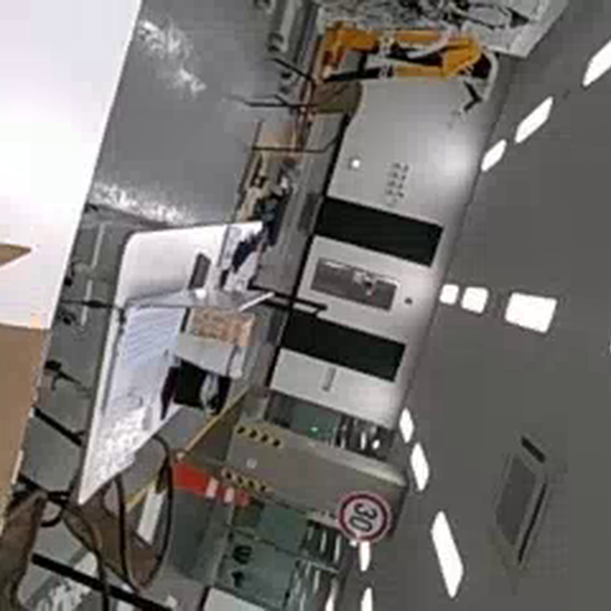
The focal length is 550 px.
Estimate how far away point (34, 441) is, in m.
2.506
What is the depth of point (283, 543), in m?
10.458
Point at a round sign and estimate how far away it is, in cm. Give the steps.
Location: (362, 510)
Edge pixels: (339, 516), (390, 516)
Span in pixels = 390 - 339 = 51 px
Real span ≈ 43.4 cm
Depth = focal length × real span / span in pixels = 550 × 43.4 / 51 = 468.0 cm
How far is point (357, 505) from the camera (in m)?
4.713
